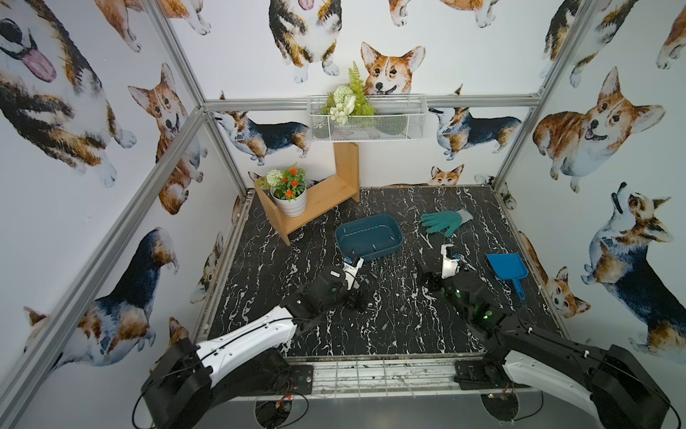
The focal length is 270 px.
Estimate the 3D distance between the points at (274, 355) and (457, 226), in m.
0.80
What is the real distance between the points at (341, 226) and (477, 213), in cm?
59.5
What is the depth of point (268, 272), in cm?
97.6
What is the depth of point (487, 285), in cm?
94.1
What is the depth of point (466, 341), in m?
0.82
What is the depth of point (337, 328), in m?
0.85
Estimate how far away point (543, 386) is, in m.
0.56
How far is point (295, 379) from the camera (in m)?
0.75
